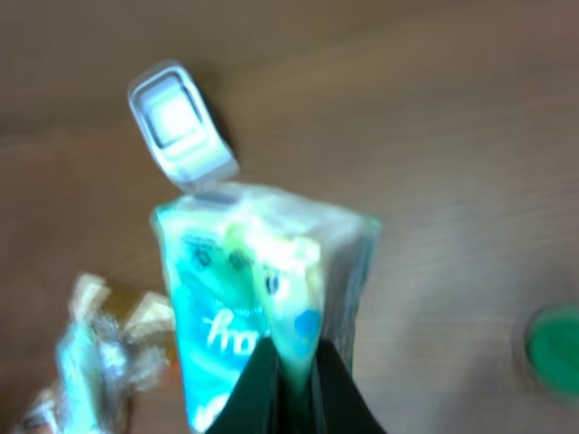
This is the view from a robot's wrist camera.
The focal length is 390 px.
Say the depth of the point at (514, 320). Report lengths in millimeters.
That's 373mm.

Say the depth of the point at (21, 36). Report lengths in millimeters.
513mm.

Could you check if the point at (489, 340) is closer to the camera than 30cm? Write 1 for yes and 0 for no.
0

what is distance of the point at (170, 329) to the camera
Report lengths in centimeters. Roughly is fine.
Looks like 50cm.

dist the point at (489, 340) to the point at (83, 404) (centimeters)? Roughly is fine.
Around 44cm.

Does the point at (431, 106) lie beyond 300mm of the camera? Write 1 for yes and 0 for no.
1

